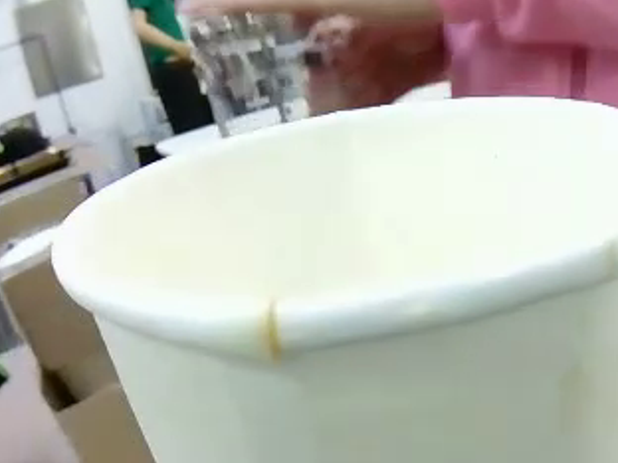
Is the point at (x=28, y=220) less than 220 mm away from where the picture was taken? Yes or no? No
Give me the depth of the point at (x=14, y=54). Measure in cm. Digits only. 565.0
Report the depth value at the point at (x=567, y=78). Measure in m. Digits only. 0.354
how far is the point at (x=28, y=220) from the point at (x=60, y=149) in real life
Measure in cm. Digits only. 175.0
